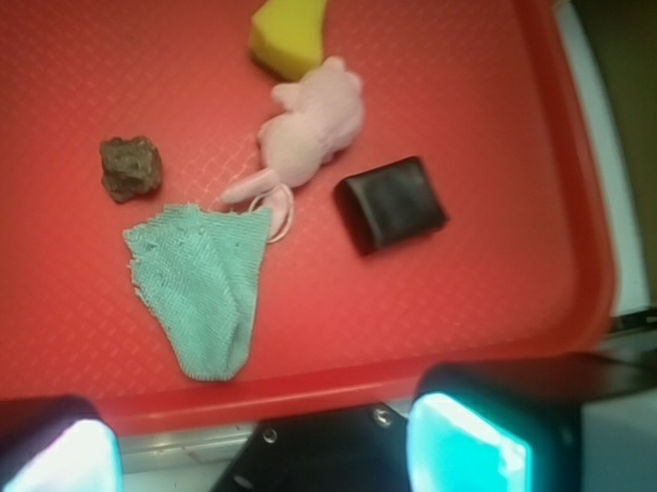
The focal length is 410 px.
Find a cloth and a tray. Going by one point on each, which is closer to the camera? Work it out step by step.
Cloth: at (195, 265), depth ≈ 20.5 cm
Tray: at (29, 67), depth ≈ 22.8 cm
Depths: 20.5 < 22.8
Closer to the camera: cloth
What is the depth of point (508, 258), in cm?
23.7
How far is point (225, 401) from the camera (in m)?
0.21
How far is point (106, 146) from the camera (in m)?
0.20
